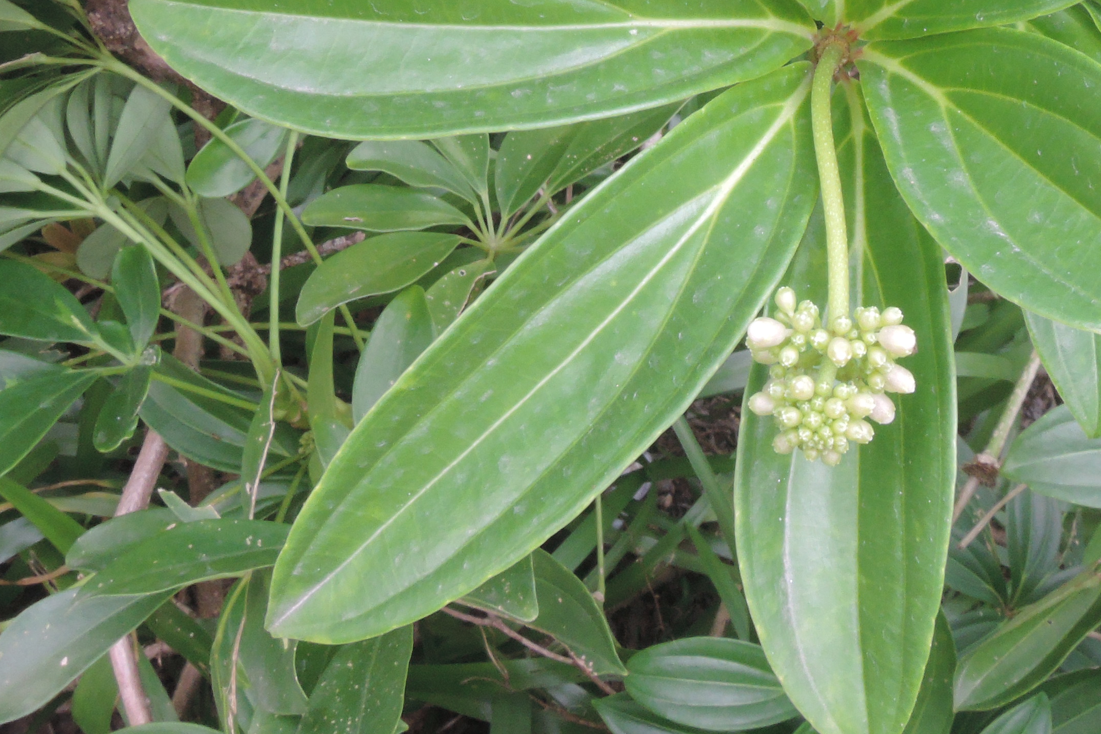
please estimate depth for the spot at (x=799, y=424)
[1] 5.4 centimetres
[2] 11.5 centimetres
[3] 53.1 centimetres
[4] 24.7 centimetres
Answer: [4] 24.7 centimetres
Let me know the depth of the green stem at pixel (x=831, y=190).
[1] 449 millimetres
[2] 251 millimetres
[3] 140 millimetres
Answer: [2] 251 millimetres
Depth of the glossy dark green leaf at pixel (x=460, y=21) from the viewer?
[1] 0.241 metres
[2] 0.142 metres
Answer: [1] 0.241 metres
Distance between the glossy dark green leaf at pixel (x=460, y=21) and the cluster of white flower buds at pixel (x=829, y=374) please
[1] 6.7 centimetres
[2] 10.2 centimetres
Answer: [2] 10.2 centimetres
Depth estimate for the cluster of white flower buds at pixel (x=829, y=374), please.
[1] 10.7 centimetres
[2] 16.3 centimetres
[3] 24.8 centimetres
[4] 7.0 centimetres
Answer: [3] 24.8 centimetres
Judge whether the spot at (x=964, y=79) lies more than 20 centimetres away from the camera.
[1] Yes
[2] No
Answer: [1] Yes
